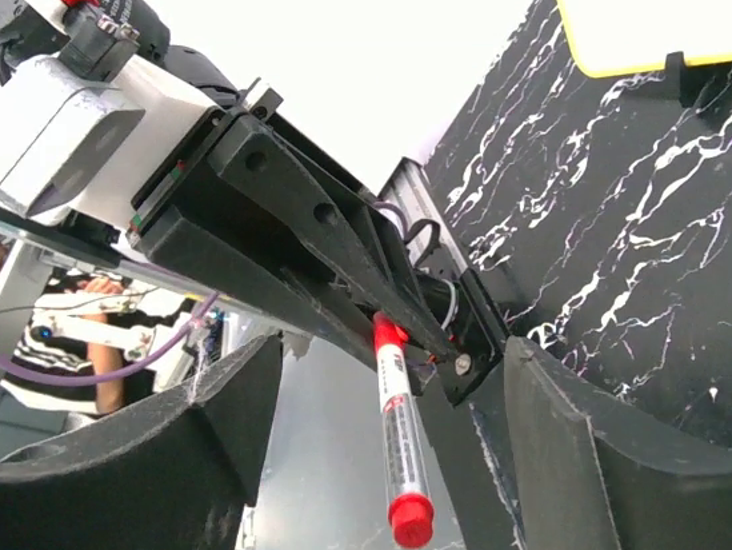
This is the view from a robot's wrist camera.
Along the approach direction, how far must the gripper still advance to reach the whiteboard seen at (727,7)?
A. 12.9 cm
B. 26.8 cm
B

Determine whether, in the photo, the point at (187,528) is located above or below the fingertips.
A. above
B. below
B

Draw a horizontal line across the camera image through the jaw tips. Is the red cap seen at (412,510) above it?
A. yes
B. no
B

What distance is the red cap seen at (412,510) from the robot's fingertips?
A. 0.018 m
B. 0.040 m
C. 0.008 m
B

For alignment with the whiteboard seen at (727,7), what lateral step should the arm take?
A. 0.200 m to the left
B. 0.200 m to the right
B

